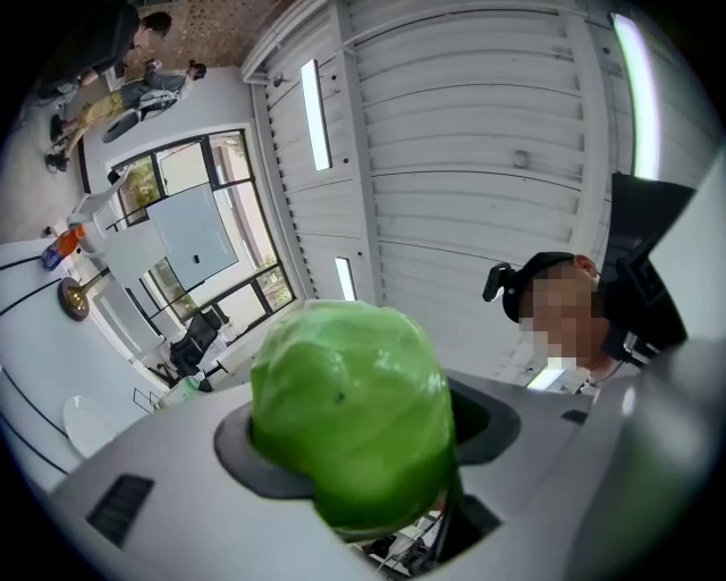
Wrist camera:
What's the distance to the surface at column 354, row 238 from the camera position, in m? 2.141
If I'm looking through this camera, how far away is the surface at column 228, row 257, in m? 1.949
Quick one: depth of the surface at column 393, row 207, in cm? 160.5
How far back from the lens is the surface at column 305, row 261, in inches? 126.8
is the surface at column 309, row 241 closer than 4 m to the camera yes
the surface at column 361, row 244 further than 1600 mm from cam yes
